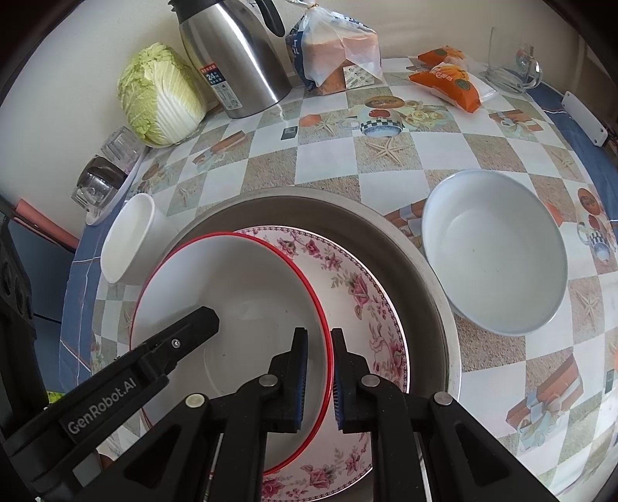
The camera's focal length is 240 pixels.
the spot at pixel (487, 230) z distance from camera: 14.5 cm
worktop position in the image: (328, 162)
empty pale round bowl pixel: (494, 251)
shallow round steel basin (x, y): (444, 309)
